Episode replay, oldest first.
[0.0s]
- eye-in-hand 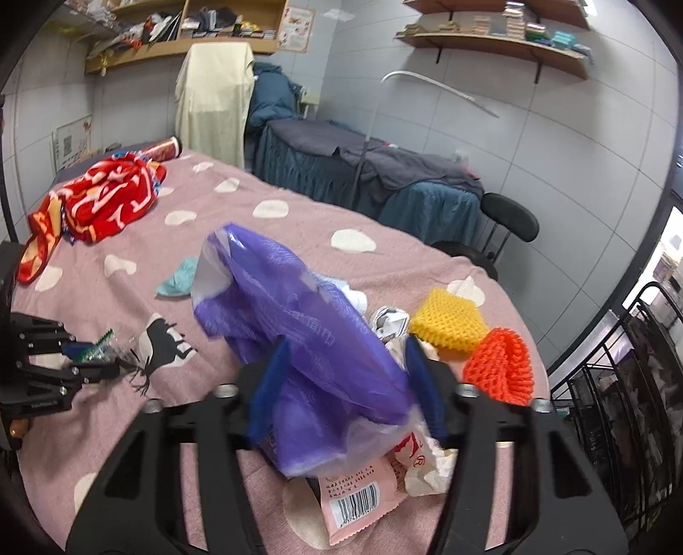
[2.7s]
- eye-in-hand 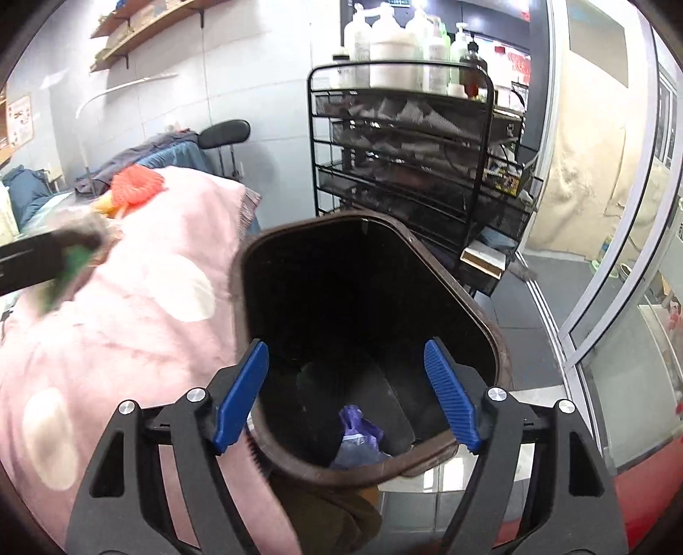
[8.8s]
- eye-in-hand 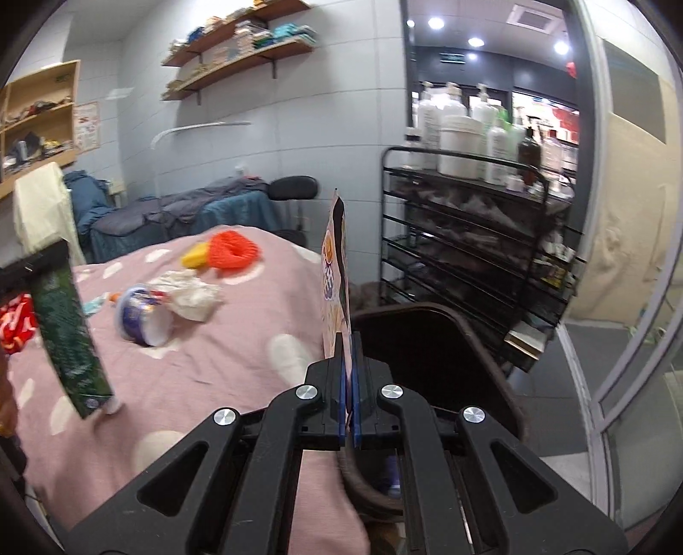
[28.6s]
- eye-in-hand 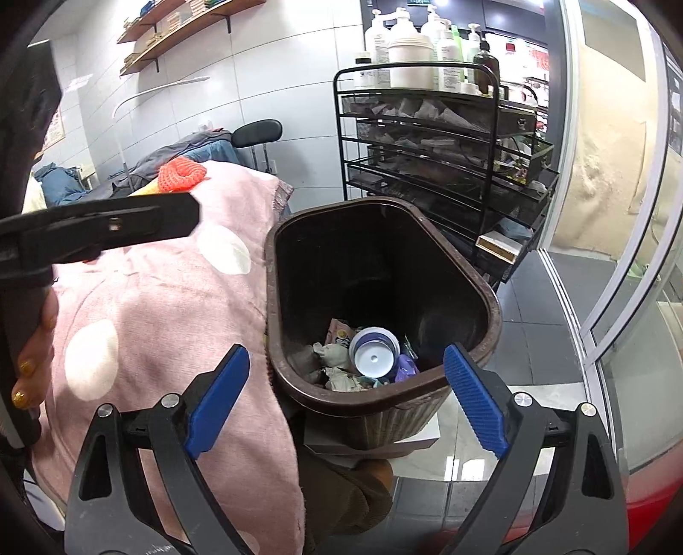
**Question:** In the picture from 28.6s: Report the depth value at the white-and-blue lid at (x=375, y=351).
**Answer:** Roughly 16.8 inches.

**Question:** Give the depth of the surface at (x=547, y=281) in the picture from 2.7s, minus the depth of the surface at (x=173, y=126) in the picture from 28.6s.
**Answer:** -7.1 inches.

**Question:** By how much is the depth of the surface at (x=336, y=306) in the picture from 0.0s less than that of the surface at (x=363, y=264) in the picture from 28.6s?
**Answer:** 13.7 inches.

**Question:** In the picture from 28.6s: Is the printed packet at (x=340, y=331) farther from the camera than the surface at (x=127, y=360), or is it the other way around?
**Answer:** The printed packet at (x=340, y=331).

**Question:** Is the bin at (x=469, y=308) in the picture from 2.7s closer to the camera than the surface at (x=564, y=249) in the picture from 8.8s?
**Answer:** Yes.

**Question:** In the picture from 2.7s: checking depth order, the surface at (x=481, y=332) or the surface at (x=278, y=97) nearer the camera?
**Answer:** The surface at (x=481, y=332).

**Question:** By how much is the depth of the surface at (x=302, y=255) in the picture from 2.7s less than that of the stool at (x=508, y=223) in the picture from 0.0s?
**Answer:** 24.6 inches.

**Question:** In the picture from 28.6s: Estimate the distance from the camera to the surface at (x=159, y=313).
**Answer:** Roughly 6.3 inches.

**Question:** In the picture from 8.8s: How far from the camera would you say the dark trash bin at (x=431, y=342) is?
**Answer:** Roughly 16.7 inches.

